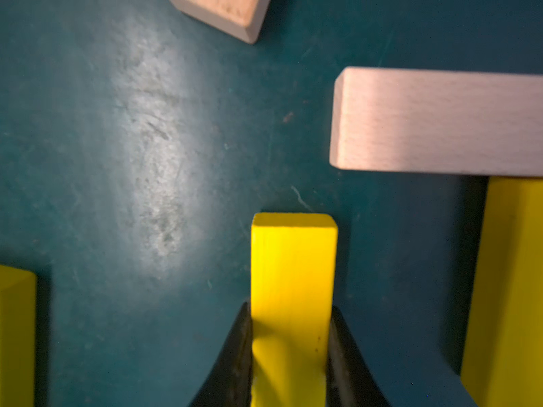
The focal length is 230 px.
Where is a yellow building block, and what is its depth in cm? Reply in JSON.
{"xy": [292, 239], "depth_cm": 7.3}
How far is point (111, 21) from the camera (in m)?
0.08
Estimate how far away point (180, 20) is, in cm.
7.9
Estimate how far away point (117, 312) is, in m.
0.10
